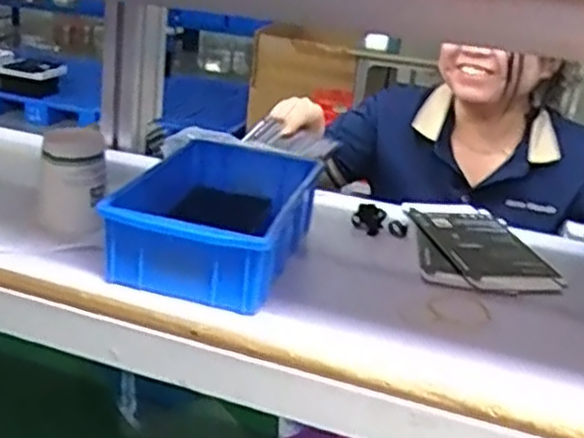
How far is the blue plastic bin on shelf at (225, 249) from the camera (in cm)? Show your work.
Opposite edges: (97, 212), (312, 212)
Physical size ≈ 17.9 cm
Size in pixels = 312 - 97 = 215 px
Focal length ≈ 740 px
Depth = focal length * physical size / size in pixels = 740 * 17.9 / 215 = 61.6 cm
